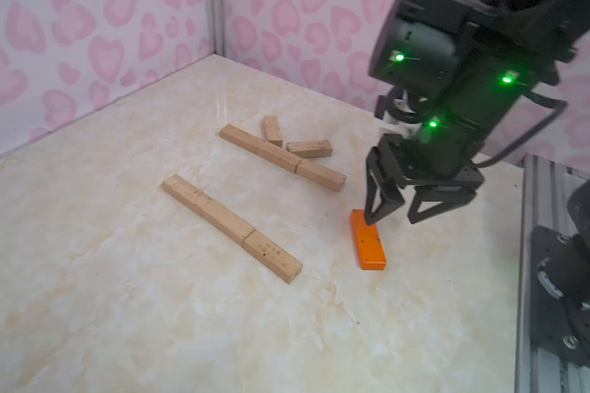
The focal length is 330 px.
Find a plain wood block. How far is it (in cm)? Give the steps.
Pixel: (310, 169)
Endpoints: (298, 165), (343, 184)
Span in pixels = sqrt((343 - 298)**2 + (184 - 165)**2) = 49 px
Actual span ~ 7.6 cm
Distance = focal length * actual span / span in pixels = 330 * 7.6 / 49 = 51.2 cm
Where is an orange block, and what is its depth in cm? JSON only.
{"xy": [368, 244], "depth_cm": 42.2}
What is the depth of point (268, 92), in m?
0.689
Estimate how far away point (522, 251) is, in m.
0.464
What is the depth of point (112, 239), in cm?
40.0
